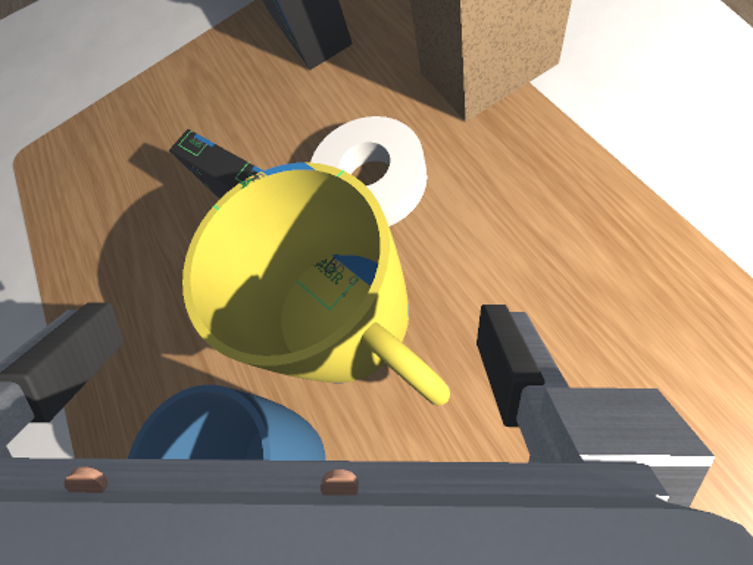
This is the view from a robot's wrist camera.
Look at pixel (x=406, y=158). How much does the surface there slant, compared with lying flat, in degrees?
0°

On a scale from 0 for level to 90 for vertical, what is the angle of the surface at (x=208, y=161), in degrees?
1°

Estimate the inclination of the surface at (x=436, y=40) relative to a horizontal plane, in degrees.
90°

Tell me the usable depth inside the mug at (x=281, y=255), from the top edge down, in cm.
7.9 centimetres

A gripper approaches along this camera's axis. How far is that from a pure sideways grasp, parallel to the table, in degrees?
65°

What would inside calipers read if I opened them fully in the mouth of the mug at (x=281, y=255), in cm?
8.1 centimetres

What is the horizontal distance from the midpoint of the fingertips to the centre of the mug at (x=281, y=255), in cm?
4.9 centimetres

